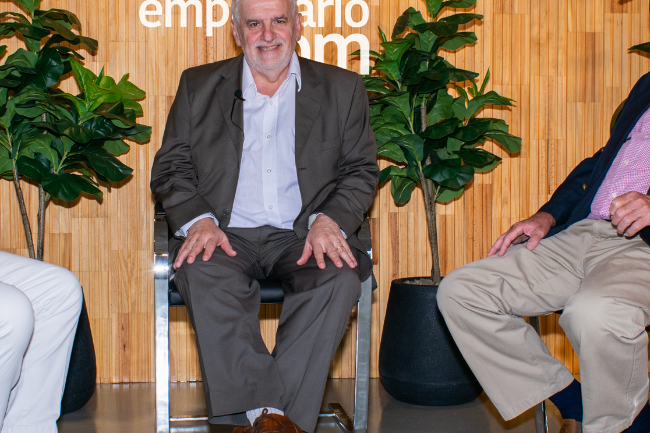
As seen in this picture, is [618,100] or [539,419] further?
[618,100]

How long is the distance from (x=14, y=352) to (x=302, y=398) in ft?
2.65

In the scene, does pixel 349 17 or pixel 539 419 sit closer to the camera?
pixel 539 419

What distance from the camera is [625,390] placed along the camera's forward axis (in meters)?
2.29

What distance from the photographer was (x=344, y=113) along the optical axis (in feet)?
9.56

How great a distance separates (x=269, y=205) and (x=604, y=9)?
1871 mm

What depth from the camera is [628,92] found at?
3.81 meters

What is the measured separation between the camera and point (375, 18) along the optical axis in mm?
3617

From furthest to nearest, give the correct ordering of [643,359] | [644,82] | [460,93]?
1. [460,93]
2. [644,82]
3. [643,359]

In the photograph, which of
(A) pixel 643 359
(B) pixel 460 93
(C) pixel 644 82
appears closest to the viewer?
(A) pixel 643 359

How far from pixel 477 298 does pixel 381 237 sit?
1.25m

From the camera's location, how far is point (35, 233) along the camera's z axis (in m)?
3.49

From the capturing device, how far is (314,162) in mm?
2852

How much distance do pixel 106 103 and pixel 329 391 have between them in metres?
1.39

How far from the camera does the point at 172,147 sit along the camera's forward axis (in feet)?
9.37

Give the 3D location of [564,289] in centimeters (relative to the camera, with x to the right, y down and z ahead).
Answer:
(67, 21, 253)

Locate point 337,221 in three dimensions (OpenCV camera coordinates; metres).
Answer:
(0.04, 0.01, 2.71)

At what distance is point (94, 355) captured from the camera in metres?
3.20

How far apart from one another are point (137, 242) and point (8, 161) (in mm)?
657

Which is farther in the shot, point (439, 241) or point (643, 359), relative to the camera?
point (439, 241)

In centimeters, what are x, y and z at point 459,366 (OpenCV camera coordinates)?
(49, 55, 324)

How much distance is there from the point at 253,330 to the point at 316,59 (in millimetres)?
1502

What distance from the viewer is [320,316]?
251 cm
